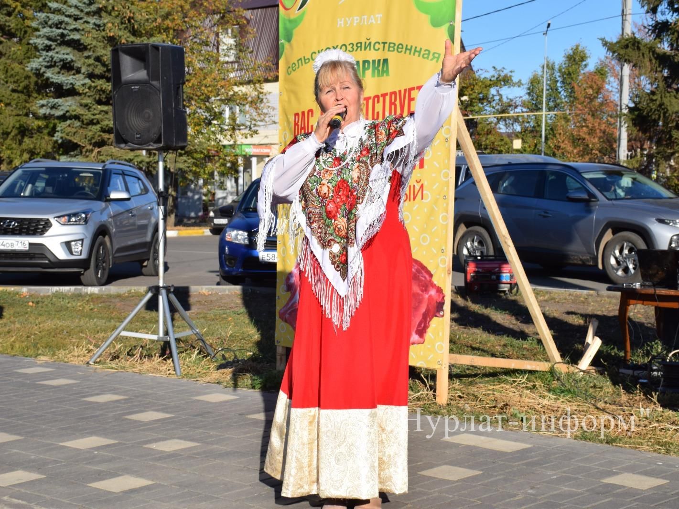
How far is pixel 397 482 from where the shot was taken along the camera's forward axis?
4225 mm

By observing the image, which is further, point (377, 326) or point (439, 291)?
point (439, 291)

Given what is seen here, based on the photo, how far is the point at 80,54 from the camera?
31497 millimetres

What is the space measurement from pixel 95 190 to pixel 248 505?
11.5 metres

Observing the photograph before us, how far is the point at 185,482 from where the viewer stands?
477cm

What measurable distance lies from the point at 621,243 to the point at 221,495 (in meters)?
10.6

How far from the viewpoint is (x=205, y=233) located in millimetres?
31773

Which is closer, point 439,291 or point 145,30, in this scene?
point 439,291

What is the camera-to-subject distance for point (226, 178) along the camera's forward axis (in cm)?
4381

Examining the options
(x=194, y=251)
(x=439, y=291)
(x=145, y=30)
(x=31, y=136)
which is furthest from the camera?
(x=31, y=136)

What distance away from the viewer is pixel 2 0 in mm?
41419

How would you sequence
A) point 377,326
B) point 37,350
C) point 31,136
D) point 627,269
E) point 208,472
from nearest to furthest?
point 377,326 < point 208,472 < point 37,350 < point 627,269 < point 31,136

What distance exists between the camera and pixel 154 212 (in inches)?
658

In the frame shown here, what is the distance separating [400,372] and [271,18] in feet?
138

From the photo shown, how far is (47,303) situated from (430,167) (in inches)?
285

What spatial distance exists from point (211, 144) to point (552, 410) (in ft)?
86.6

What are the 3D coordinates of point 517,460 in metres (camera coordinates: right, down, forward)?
(1.00, 1.16, 5.17)

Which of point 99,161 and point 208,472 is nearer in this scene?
point 208,472

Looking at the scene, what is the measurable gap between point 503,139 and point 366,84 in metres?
39.9

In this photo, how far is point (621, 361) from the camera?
7887 millimetres

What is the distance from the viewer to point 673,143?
28.0 metres

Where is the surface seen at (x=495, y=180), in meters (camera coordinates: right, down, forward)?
(2.77, -1.32, 16.27)

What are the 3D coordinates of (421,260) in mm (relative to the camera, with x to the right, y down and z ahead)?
(575, 42, 6423)
